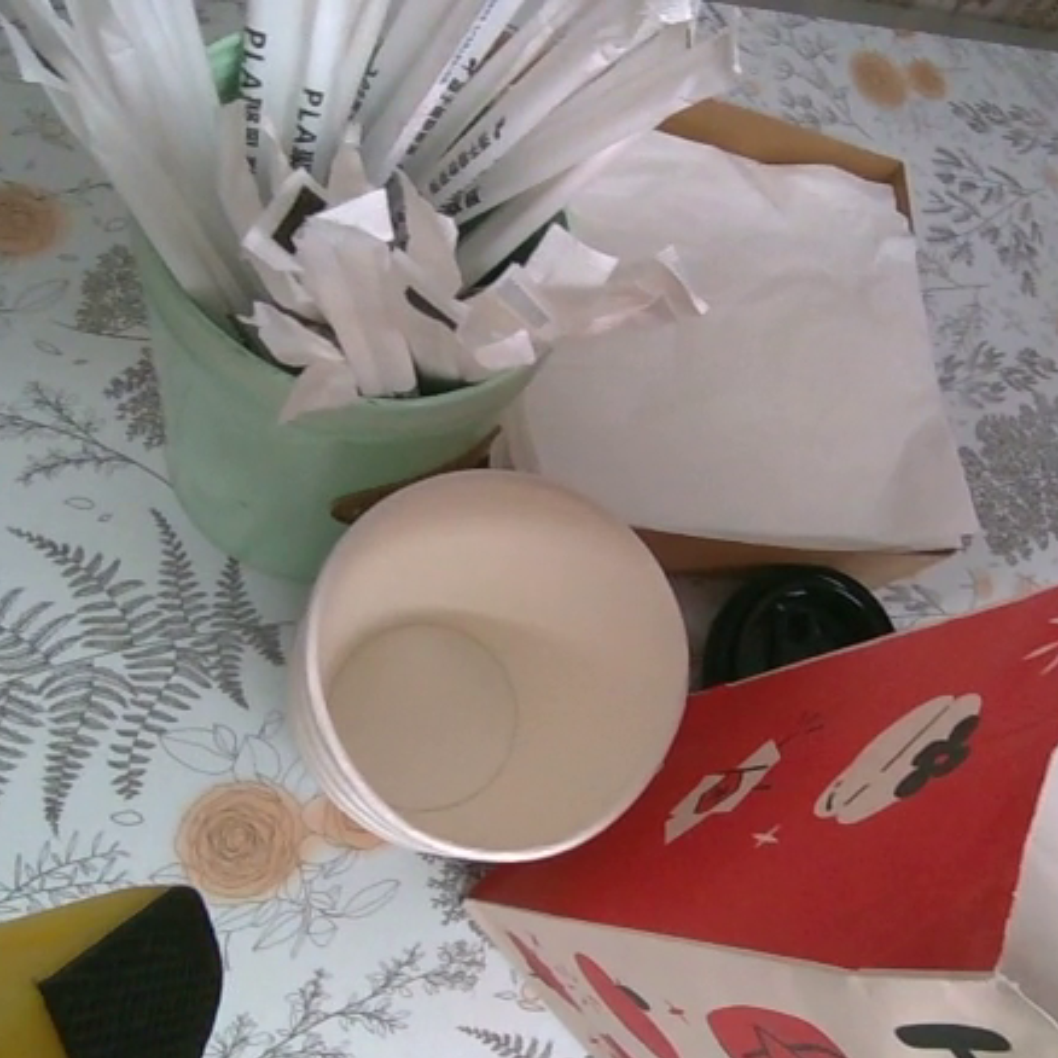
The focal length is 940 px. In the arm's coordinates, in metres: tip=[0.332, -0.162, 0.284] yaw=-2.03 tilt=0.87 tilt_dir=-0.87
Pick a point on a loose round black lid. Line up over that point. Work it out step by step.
Loose round black lid: at (795, 621)
Spot straight below the gripper: (347, 909)
Offset right in the picture: about 0.168 m
Offset up in the picture: about 0.112 m
Picture right, in the arm's axes = (cos(yaw), sin(yaw)) = (cos(-2.03), sin(-2.03)) = (-0.443, -0.896)
Picture up, in the arm's axes = (-sin(yaw), cos(yaw)) = (0.896, -0.443)
Move = offset right * picture right + offset up * picture up = 0.168 * (-0.443, -0.896) + 0.112 * (0.896, -0.443) = (0.026, -0.200) m
New position = tip + move = (0.332, -0.162) + (0.026, -0.200) = (0.358, -0.362) m
Distance to move = sqrt(0.026^2 + (-0.200)^2) = 0.202 m
Lined up before the move (within 0.02 m)? 0.202 >= 0.02, so no
